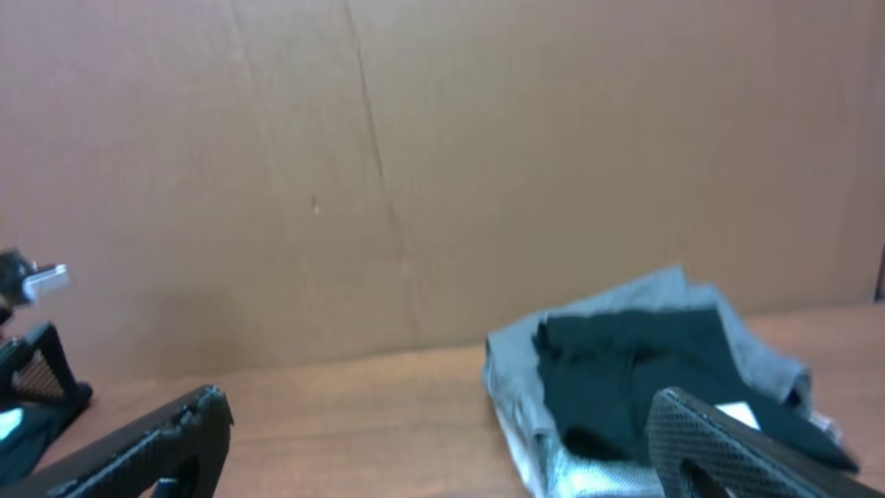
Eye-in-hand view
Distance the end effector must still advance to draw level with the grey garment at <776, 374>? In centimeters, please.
25.0 cm
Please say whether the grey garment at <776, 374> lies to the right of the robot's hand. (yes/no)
Yes
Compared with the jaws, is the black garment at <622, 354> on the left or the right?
Right
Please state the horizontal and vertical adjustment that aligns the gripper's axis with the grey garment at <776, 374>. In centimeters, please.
30.6 cm right, 20.1 cm down
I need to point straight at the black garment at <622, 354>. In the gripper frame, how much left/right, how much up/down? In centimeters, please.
17.9 cm right, 20.6 cm down
